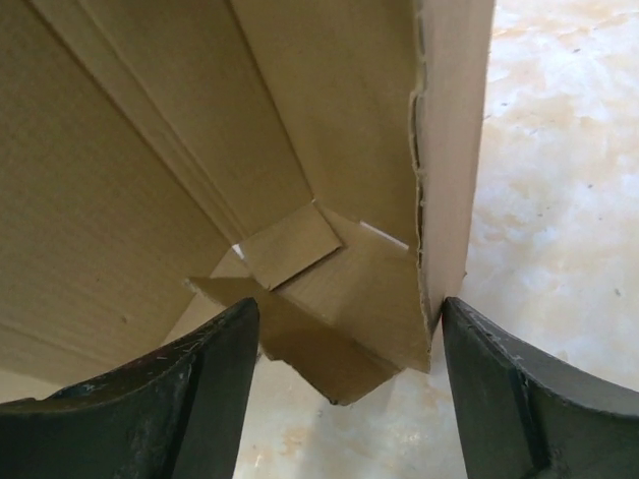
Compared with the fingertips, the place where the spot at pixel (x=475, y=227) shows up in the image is higher.
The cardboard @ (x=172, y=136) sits 16.0 cm from the camera.
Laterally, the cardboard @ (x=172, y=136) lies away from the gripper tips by 6.5 cm left.
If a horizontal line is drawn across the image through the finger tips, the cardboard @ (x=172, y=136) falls above it.
